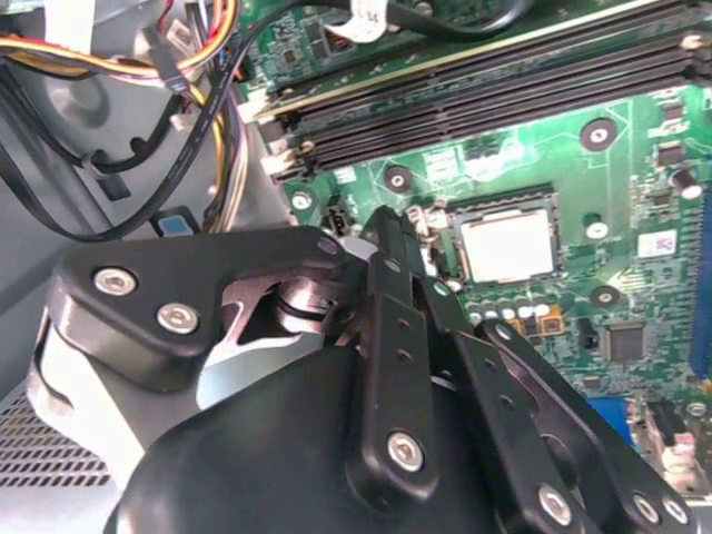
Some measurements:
Operator: From the camera's point of view, how much farther is the spot at pixel column 518, row 61 than the spot at pixel column 290, row 433, in m? Just the number.
Robot: 0.080
Operator: Depth of the spot at pixel column 481, row 139 minus depth of the spot at pixel column 101, row 376, in m? Just the number.
Robot: 0.099
Operator: What distance separates the spot at pixel column 319, row 183 from the camera, in m? Just the number.
Robot: 0.191
